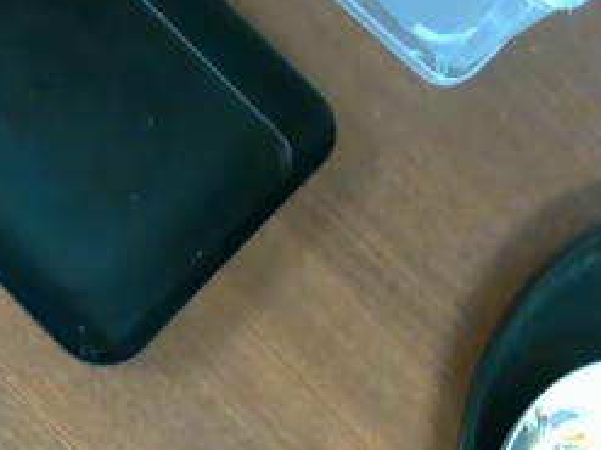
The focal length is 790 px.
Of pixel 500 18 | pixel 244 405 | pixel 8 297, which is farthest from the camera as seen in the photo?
pixel 500 18

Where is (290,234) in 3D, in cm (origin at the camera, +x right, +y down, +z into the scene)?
(-0.7, 0.6, 44.5)

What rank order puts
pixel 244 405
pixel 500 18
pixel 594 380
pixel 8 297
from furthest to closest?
pixel 500 18, pixel 594 380, pixel 244 405, pixel 8 297

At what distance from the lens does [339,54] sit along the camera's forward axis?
486 mm

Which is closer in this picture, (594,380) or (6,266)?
(6,266)

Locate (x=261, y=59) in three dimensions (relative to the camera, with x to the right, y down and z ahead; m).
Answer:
(-0.023, -0.091, 0.447)

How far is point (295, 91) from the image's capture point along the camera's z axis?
0.443 metres

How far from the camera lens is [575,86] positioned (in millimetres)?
544

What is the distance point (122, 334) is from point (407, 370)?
0.160 meters

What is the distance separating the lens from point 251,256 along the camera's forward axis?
1.420ft

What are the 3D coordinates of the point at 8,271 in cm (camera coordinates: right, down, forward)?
(-14.7, 2.3, 38.1)

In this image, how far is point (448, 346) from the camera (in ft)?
1.518

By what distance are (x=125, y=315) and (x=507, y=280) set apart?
0.742 ft

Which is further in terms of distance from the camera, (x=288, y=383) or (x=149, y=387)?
(x=288, y=383)

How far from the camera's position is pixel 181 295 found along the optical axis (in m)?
0.410

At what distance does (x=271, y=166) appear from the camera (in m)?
0.449

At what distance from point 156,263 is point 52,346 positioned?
7.0 centimetres

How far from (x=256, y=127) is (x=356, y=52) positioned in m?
0.083

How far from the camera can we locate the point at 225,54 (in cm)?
44.9

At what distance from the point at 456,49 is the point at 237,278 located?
0.199 m

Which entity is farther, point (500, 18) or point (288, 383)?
point (500, 18)

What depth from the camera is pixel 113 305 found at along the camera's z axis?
15.62 inches

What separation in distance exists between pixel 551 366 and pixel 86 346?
265 mm
